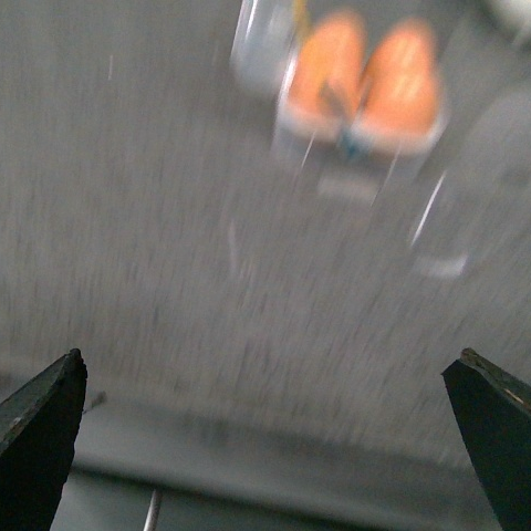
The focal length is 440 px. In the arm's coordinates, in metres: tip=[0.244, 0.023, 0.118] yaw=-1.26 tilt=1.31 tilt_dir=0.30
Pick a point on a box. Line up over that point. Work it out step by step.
Box: pixel (351, 143)
Spot straight below the gripper: (236, 490)
Offset right in the image ≈ 0.065 m
Offset up in the image ≈ 0.176 m
Image right, in the arm's axes = (cos(yaw), sin(yaw)) = (cos(-1.26), sin(-1.26)) = (0.306, -0.952)
Image up, in the arm's axes = (-sin(yaw), cos(yaw)) = (0.952, 0.306)
Move = offset right · image right + offset up · image up = 0.065 · (0.306, -0.952) + 0.176 · (0.952, 0.306) = (0.187, -0.008) m
New position = tip + move = (0.244, 0.023) + (0.187, -0.008) = (0.431, 0.015) m
Length of the move = √(0.187² + (-0.008)²) = 0.187 m
Lined up before moving (within 0.02 m)? 0.187 ≥ 0.02, so no
